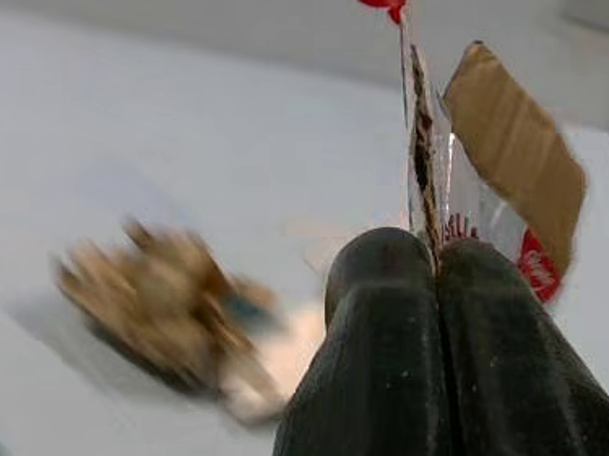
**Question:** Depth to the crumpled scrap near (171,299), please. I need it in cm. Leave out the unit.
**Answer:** 26.4

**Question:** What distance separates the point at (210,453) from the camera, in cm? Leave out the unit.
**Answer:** 25.7

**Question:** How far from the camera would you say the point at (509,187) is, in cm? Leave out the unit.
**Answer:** 16.9

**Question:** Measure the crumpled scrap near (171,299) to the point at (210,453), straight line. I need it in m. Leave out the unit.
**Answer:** 0.060

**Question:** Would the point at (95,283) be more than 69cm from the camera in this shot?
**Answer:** No.

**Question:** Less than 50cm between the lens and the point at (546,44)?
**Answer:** No.

